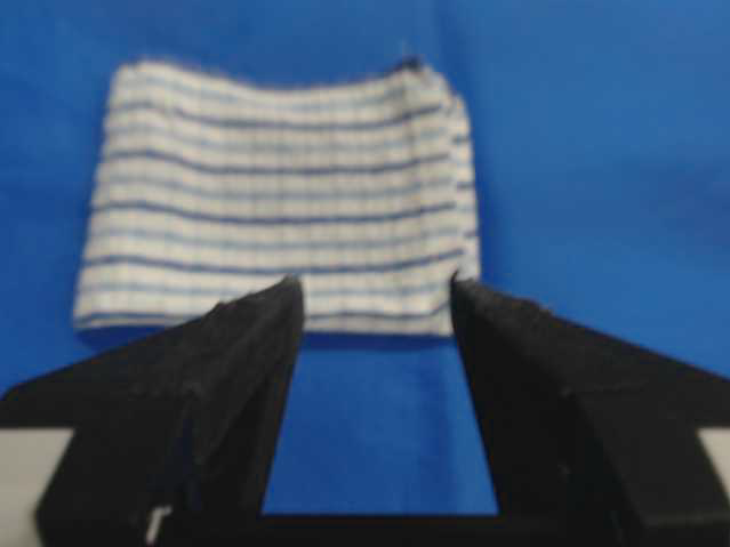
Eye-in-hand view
Less than 220 millimeters from the camera: is that where the spot at (609, 114) is?

no

How far apart are the spot at (705, 159) and the spot at (359, 508) in real space, point to point? A rough figure will do. Tell me briefly.

253 millimeters or so.

The spot at (718, 225) — depth? A rough figure will do. Tell me briefly.

That's 366 millimeters.

Depth to the spot at (705, 159), please. A rough figure will do. Tell me briefly.

It's 382 millimeters away.

